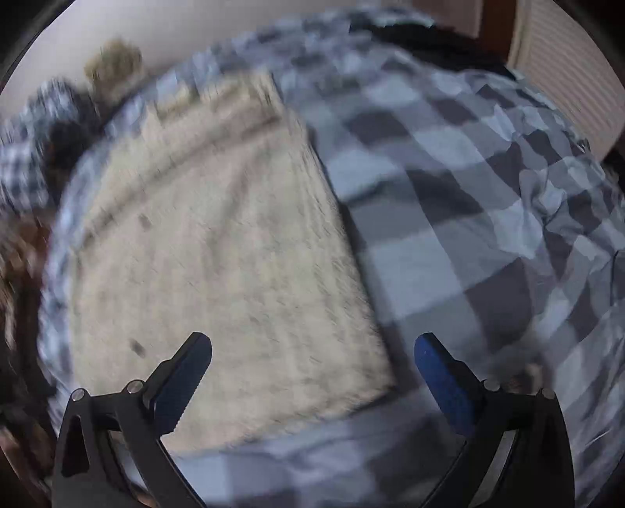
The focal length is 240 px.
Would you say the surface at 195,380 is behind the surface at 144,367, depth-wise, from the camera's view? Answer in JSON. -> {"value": false}
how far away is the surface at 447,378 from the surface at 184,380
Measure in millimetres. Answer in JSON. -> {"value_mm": 102}
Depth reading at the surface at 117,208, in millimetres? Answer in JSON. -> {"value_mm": 354}
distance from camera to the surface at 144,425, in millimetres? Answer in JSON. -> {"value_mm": 44}
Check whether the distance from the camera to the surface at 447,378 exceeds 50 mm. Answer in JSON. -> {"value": true}
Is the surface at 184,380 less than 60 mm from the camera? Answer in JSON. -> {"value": false}
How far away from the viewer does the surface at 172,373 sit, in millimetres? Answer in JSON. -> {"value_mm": 72}
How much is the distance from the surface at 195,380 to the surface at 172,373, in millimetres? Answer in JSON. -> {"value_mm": 17}
